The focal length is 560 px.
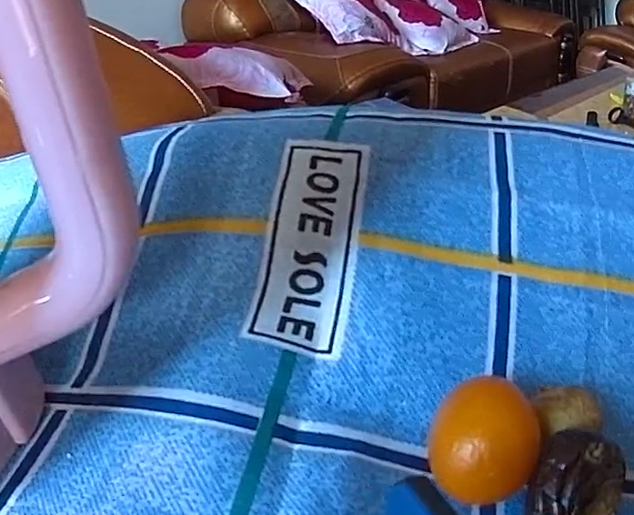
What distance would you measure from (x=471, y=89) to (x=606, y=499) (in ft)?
7.435

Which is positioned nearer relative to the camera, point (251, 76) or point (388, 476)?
point (388, 476)

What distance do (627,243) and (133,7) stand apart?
2299mm

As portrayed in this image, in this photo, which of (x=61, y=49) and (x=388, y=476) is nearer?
(x=61, y=49)

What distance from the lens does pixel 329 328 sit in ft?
0.680

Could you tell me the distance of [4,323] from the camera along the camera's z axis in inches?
5.87

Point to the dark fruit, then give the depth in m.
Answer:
[575,490], 0.140 m

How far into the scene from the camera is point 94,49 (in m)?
0.124

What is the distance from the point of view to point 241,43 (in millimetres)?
2061

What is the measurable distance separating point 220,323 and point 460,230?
10.5cm

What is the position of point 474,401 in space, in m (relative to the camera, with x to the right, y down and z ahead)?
(0.049, 0.041, 0.161)

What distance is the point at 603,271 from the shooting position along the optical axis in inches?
8.41

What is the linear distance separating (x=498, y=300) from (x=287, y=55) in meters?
1.805

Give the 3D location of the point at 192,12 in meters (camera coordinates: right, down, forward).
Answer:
(-0.470, -1.065, 2.198)

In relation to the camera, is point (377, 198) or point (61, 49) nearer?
point (61, 49)

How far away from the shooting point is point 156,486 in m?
0.161

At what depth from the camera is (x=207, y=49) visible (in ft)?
4.260

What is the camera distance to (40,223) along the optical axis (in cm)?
25.8
